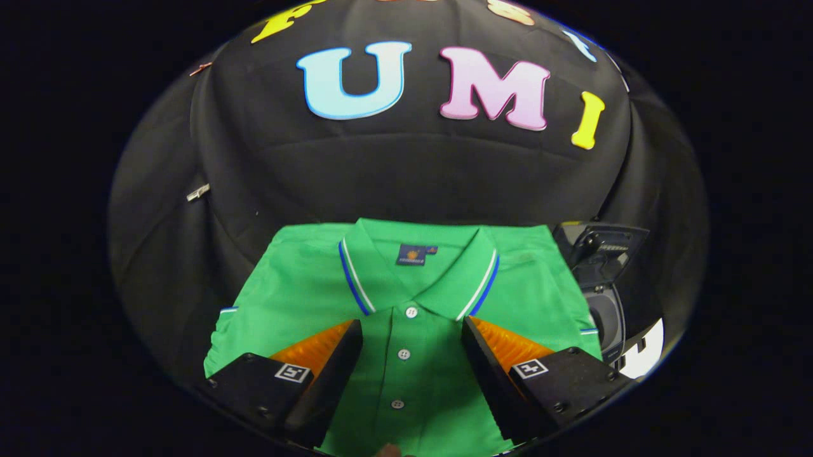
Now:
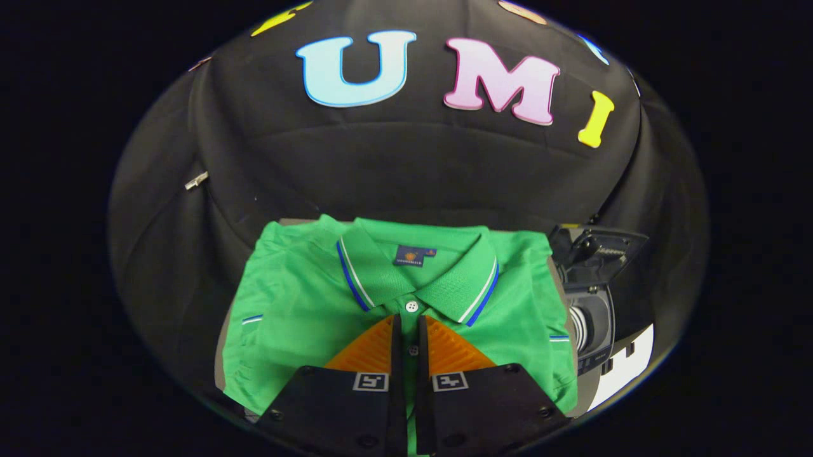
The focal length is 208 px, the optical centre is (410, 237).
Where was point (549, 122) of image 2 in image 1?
[542, 127]
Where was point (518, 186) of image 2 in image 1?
[517, 193]
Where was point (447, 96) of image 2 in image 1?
[443, 107]
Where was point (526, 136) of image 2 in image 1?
[521, 142]
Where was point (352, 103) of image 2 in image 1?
[352, 115]
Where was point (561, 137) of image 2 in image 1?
[555, 141]
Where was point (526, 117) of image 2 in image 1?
[520, 124]
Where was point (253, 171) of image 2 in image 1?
[255, 184]
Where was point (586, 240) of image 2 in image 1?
[588, 237]
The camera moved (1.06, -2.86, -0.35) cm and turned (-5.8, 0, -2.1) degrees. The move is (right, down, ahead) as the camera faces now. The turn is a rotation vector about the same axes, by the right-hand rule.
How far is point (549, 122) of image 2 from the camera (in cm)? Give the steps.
In image 1: (542, 127)
Lens distortion: too large to triangulate
Depth ≈ 46.6 cm
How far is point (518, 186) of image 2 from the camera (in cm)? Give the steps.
In image 1: (517, 193)
Lens distortion: too large to triangulate
Depth ≈ 68.5 cm
